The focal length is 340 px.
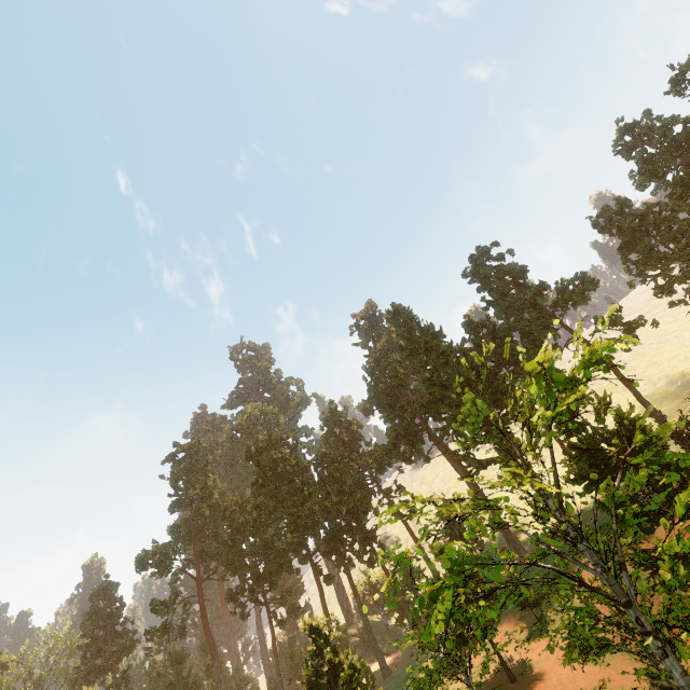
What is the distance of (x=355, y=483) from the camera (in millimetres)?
45094

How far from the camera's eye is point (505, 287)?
39844 millimetres

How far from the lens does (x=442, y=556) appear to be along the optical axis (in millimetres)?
10641

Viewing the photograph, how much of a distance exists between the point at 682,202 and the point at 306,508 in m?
50.5

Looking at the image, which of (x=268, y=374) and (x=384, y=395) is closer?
(x=384, y=395)

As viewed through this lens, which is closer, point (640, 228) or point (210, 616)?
point (640, 228)

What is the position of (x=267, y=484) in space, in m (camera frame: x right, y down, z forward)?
(-9.53, 17.26, 42.66)

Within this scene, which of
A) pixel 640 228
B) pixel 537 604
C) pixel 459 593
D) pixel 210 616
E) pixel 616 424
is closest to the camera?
pixel 459 593

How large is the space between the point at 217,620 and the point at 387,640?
43.7 m

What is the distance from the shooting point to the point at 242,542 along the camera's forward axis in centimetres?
4334

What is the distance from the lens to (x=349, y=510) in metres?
39.8

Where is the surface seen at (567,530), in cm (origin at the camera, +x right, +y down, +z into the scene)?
(724, 605, 1122)

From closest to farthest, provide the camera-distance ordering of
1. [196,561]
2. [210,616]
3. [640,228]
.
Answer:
[640,228] → [196,561] → [210,616]

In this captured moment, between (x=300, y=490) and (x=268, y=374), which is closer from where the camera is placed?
(x=300, y=490)

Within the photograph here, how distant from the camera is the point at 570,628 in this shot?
11.4m

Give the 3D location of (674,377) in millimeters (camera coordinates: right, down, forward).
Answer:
(46183, 4611, 48375)

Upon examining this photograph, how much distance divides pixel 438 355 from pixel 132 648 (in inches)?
2251

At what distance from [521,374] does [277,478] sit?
3314 cm

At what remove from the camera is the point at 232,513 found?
4391 cm

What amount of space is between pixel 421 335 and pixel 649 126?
32.2 meters

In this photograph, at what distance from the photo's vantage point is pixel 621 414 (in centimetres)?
1817

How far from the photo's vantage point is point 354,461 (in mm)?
47031

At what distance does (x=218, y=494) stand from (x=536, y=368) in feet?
167
